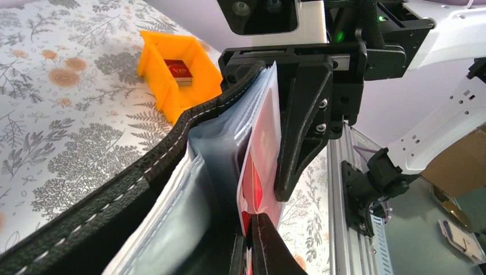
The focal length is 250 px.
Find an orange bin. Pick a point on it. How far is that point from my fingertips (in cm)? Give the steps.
Where the fingertips would meet: at (248, 226), depth ≈ 9.5 cm
Orange bin: at (154, 60), depth ≈ 42.8 cm
Ahead = object depth - fingertip depth = 42.8 - 9.5 = 33.3 cm
Right of the fingertips ≈ -15.7 cm
Down from the fingertips ≈ -16.7 cm
Total distance = √(ahead² + right² + down²) = √(33.3² + (-15.7)² + (-16.7)²) = 40.4 cm
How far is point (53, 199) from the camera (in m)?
0.285
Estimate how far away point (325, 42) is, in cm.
16.6
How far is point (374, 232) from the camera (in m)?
0.547
